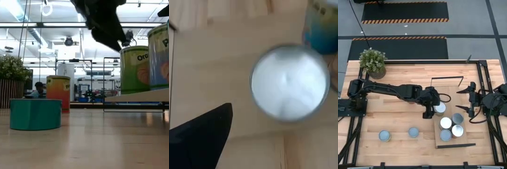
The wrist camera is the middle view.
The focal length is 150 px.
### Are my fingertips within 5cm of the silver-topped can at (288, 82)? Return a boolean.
True

